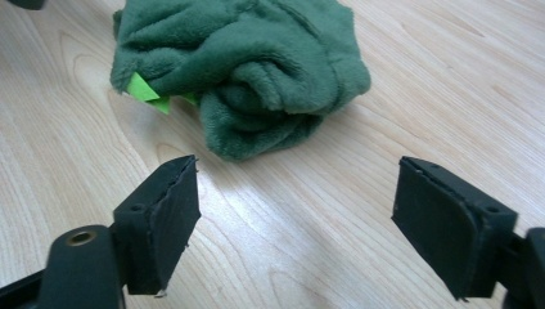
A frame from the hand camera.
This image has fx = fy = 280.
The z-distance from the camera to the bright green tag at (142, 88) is 0.135 m.
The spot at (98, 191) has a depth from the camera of 0.150 m.
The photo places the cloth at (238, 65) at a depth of 0.124 m.
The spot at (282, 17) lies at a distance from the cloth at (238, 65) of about 0.047 m.
